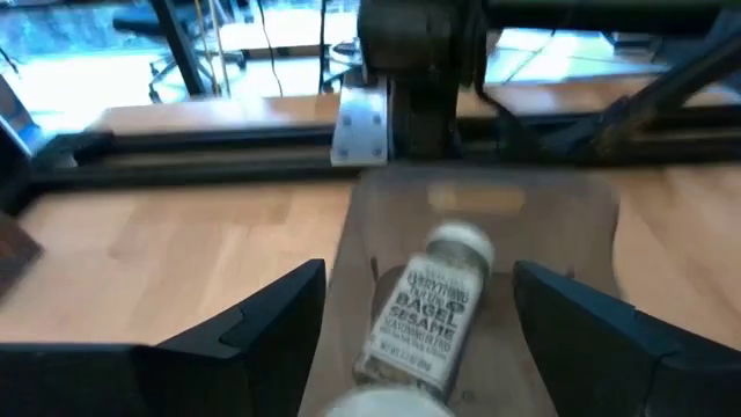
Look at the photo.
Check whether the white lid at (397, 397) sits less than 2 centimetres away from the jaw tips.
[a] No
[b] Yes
a
